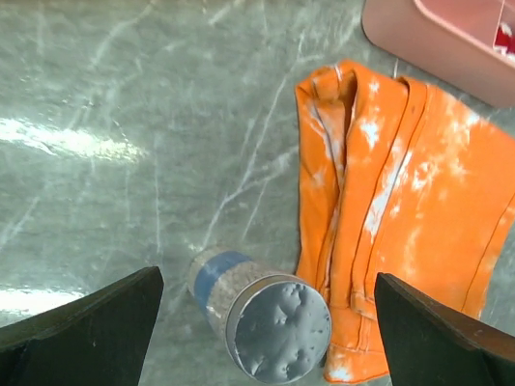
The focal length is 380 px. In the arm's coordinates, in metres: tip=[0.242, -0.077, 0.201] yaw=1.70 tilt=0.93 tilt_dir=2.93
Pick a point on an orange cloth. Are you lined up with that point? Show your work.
Orange cloth: pixel (415, 187)
Where the gripper would land, going straight down: (187, 248)
Gap right in the image ~ 0.214 m
Gap up in the image ~ 0.059 m
Image right, in the arm's axes = (cos(yaw), sin(yaw)) = (cos(1.70), sin(1.70)) = (-0.129, 0.992)
Image up, in the arm's axes = (-sin(yaw), cos(yaw)) = (-0.992, -0.129)
Move = gap right * image right + gap up * image up = 0.214 * (-0.129, 0.992) + 0.059 * (-0.992, -0.129) = (-0.086, 0.205) m
Goal = tip + move = (0.242, -0.077) + (-0.086, 0.205) = (0.156, 0.128) m
Distance to move = sqrt((-0.086)**2 + 0.205**2) = 0.222 m
Lined up (within 0.02 m)? 0.222 >= 0.02, so no
